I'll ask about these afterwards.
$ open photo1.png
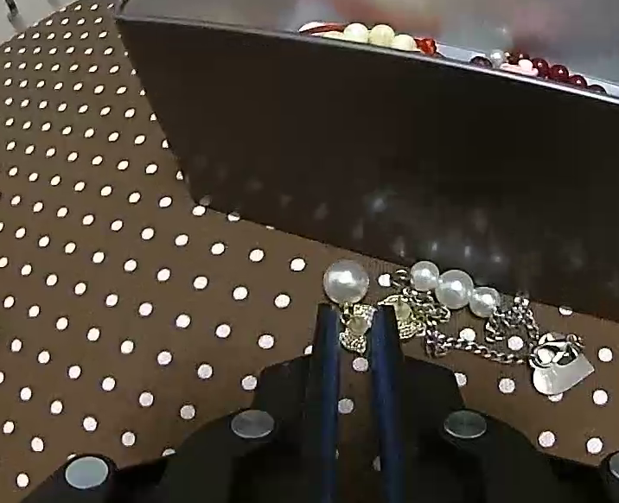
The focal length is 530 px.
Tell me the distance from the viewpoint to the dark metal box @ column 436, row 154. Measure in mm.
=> 99
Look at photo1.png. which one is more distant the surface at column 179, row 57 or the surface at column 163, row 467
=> surface at column 179, row 57
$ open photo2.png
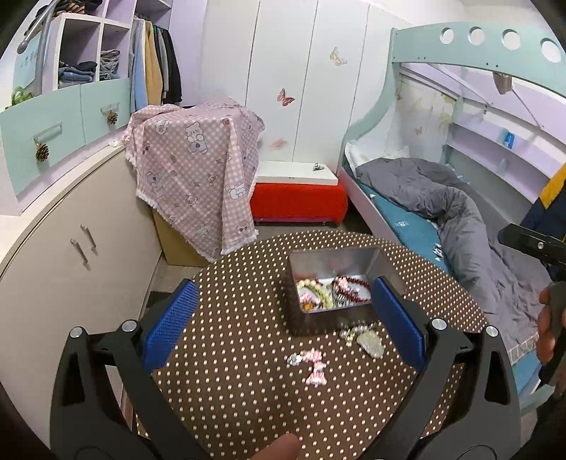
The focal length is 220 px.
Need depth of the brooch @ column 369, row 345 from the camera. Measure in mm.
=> 231
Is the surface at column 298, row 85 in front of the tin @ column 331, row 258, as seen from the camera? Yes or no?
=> no
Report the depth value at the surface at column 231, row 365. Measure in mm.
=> 205
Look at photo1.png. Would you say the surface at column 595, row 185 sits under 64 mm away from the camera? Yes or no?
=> no
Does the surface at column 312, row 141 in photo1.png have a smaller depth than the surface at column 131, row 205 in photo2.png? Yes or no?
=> yes
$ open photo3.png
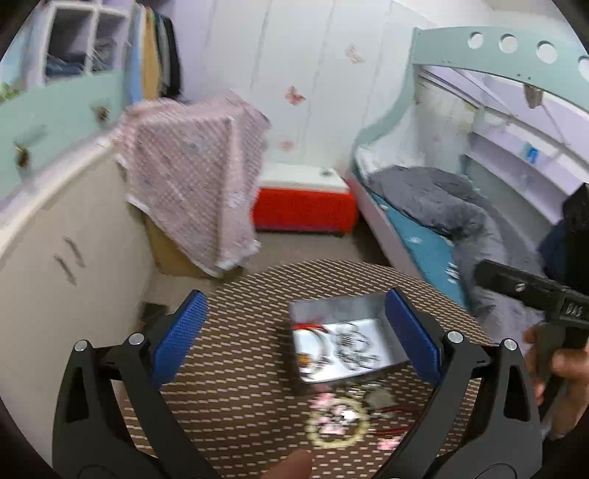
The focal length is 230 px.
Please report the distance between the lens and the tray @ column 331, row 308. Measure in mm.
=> 252
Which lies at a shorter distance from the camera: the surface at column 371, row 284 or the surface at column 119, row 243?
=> surface at column 371, row 284
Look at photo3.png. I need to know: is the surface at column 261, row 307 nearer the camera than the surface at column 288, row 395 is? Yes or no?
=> no
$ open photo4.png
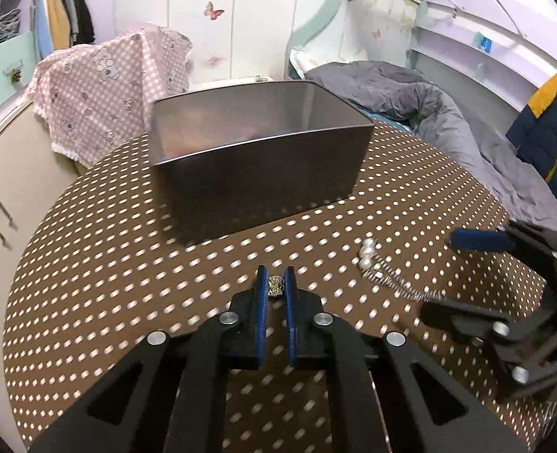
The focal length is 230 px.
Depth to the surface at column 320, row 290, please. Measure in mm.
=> 135
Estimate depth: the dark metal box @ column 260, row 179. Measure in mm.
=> 125
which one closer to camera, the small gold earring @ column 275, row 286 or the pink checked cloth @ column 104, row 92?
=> small gold earring
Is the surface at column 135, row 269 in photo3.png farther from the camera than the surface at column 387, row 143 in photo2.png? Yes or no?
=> no
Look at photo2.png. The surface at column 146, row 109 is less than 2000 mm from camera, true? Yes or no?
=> yes
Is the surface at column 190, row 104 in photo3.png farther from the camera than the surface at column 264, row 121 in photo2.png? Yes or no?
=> no
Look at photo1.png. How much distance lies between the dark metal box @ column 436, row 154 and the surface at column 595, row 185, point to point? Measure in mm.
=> 31
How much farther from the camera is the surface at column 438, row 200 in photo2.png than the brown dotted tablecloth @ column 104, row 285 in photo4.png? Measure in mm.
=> 862
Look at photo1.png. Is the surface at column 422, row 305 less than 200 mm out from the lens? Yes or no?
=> yes
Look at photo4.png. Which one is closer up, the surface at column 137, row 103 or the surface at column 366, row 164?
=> surface at column 366, row 164
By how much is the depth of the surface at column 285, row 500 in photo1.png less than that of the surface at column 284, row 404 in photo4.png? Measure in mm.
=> 21
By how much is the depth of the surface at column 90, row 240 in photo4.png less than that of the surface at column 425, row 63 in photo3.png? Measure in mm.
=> 864
